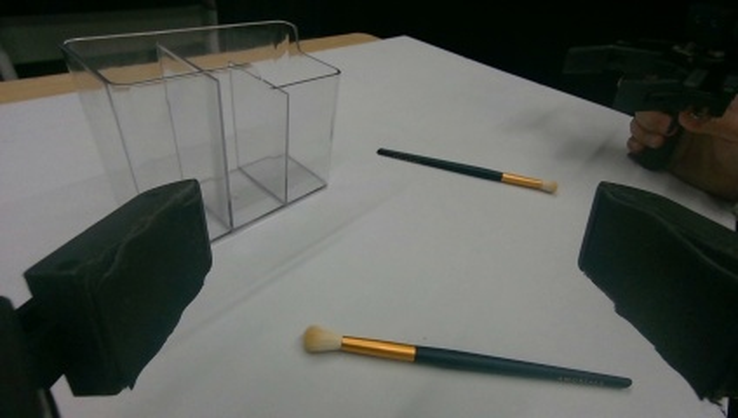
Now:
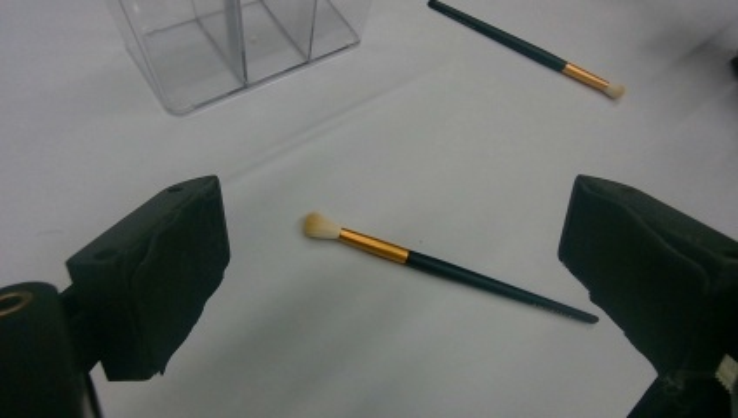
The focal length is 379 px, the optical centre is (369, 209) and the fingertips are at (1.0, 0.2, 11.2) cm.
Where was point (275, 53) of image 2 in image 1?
[255, 202]
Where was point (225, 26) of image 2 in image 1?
[214, 189]
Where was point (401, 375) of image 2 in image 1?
out of view
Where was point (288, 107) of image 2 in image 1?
[272, 243]
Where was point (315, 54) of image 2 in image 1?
[291, 198]
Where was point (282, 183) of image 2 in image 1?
[276, 306]
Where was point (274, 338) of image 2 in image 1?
out of view
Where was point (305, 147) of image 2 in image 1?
[293, 271]
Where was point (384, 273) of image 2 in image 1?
[395, 376]
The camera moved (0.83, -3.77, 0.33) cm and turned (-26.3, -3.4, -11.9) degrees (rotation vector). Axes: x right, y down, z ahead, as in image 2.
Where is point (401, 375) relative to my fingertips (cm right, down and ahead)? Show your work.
In image 1: out of view, so can't triangulate
Estimated depth ≈ 17.2 cm
Right of the camera = (x - centre x) × depth / focal length = (401 - 369) × 17.2 / 379 = 1.5 cm
Down from the camera = (y - centre y) × depth / focal length = (375 - 209) × 17.2 / 379 = 7.5 cm
Offset = (right, down, depth) - fingertips = (1.5, 7.5, 17.2) - (1.0, 0.2, 11.2) = (0.5, 7.3, 6.0) cm
Between the fingers? no
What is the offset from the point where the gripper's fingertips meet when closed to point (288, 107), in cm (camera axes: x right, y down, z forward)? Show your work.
In image 1: (272, 243)
Lens distortion: small
Corrected for the turn = (272, 243) rotated by (26.3, 3.4, 11.9) degrees = (303, 44)
Parallax in y = 44 - 107 = -63 px
Pixels from centre = 44 - 209 = -165 px
Depth = (focal length × move down - pixels from centre × move ahead) / parallax = (379 × (-3.77) - (-165) × 0.33) / (-63) = (-1428.83 - (-54.45)) / (-63) = -1374.38 / (-63) = 21.8 cm
Right of the camera = (x - centre x) × depth / focal length = (288 - 369) × 21.8 / 379 = -4.7 cm
Down from the camera = (y - centre y) × depth / focal length = (107 - 209) × 21.8 / 379 = -5.9 cm
Offset = (right, down, depth) - fingertips = (-4.7, -5.9, 21.8) - (1.0, 0.2, 11.2) = (-5.7, -6.1, 10.6) cm
Between the fingers? no
